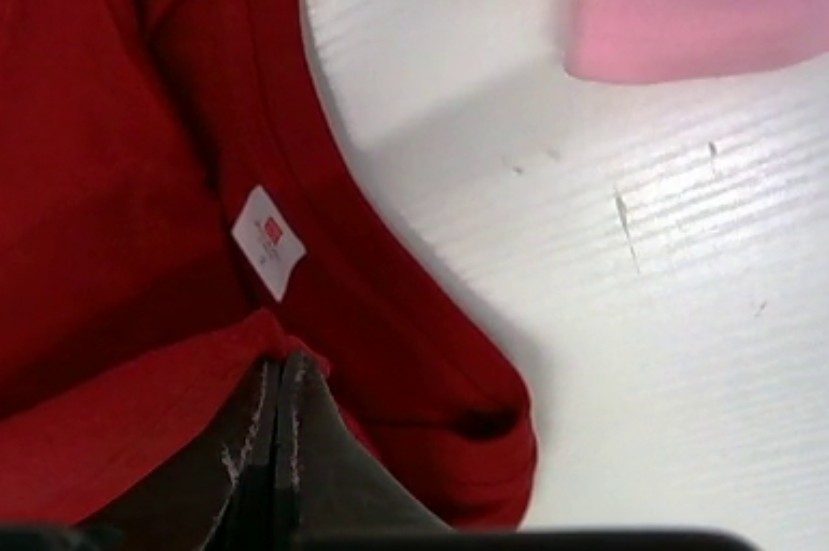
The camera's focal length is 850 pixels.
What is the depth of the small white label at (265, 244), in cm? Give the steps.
Real size ~ 1.5 cm
Edge pixels: (247, 258), (290, 228)
Apparent size = sqrt((290 - 247)**2 + (258 - 228)**2) = 52 px
Distance = focal length * real size / apparent size = 850 * 1.5 / 52 = 24.5 cm
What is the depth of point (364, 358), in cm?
25.4
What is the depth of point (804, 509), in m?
0.263
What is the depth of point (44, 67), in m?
0.230
